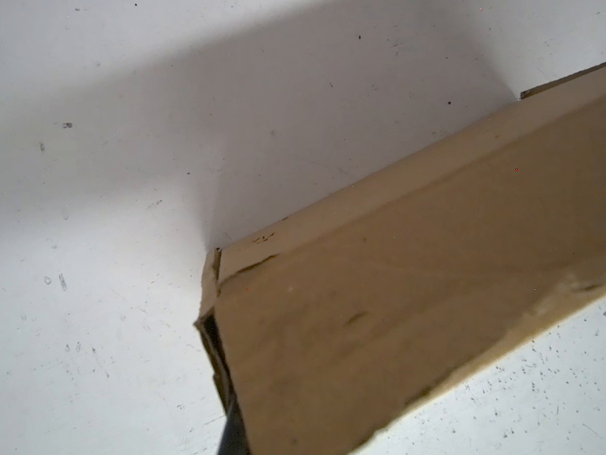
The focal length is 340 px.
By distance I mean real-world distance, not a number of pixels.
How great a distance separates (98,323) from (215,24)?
0.767 feet

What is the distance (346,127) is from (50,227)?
239 millimetres

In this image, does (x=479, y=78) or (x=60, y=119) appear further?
(x=479, y=78)

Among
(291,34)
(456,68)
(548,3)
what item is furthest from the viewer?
(548,3)

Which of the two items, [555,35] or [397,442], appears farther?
[555,35]

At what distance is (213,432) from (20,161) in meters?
0.24

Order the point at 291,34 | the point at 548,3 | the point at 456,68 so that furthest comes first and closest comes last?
1. the point at 548,3
2. the point at 456,68
3. the point at 291,34

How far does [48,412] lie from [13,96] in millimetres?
219

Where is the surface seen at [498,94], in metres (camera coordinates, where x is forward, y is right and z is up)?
(0.309, 0.161, 0.105)

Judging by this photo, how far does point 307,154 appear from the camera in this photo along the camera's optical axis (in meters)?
0.27

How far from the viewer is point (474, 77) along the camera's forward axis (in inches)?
11.99

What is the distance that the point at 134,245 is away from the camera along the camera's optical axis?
0.786ft

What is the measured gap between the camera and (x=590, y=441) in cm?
32.0

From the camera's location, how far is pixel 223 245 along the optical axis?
25.5 cm

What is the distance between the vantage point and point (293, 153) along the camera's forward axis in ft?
0.88

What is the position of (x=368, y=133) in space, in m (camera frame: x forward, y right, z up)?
(0.283, 0.051, 0.072)

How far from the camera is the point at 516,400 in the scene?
0.31 meters

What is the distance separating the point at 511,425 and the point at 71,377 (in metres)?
0.34

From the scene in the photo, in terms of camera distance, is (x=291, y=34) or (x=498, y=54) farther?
(x=498, y=54)

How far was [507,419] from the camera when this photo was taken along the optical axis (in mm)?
304

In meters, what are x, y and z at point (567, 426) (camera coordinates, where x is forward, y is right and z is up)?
(0.316, 0.207, -0.147)

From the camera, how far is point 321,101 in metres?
0.27
